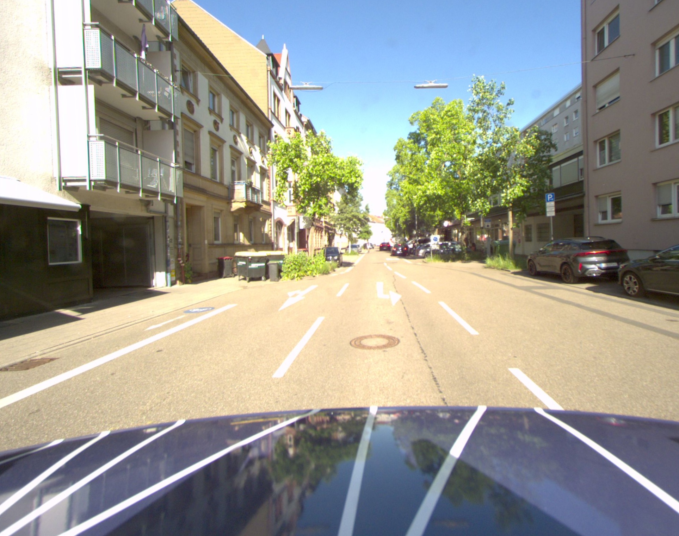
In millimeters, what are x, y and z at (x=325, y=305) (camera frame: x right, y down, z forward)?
(-318, 1028, 9106)

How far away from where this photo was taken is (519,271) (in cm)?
1529

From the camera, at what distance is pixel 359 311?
315 inches

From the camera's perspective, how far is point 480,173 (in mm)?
16918

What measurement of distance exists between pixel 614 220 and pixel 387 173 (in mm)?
51844

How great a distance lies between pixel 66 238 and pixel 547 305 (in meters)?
12.9

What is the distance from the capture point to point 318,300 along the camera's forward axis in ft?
33.1

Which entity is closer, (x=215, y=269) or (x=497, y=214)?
(x=215, y=269)

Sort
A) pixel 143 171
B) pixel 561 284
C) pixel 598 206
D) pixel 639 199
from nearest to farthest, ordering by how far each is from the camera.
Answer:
1. pixel 143 171
2. pixel 561 284
3. pixel 639 199
4. pixel 598 206

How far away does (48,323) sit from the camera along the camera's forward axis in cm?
853

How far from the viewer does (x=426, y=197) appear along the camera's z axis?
23652 millimetres

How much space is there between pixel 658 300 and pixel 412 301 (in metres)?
6.44

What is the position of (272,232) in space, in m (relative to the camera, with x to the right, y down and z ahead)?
(-5.02, -2.86, 25.63)

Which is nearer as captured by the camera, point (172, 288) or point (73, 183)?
point (73, 183)

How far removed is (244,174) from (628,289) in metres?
19.7

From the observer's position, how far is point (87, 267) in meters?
9.91

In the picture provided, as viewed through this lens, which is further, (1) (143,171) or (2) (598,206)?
(2) (598,206)

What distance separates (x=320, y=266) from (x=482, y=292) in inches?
382

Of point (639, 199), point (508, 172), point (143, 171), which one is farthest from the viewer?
point (508, 172)

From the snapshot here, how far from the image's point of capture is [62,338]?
283 inches

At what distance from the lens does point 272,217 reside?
83.7 feet

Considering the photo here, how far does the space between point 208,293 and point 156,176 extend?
4449mm

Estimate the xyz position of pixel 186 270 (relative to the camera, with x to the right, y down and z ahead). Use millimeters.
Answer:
(-6205, 35, 14105)
